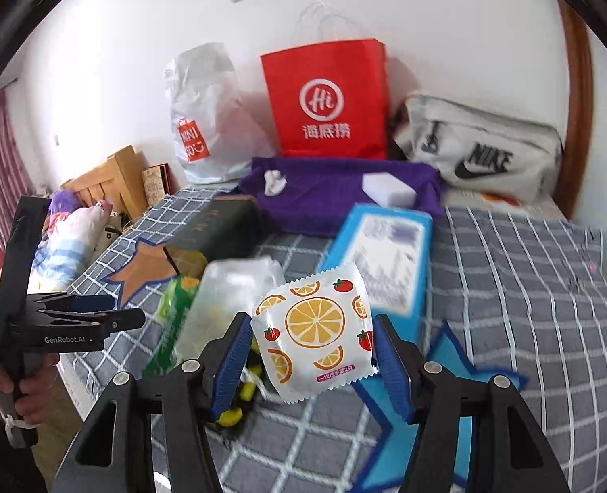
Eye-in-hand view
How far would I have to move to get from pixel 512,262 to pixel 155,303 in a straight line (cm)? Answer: approximately 46.8 cm
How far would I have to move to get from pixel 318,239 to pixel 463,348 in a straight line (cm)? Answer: approximately 22.2 cm
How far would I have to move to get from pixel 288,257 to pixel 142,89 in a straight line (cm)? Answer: approximately 89.4 cm
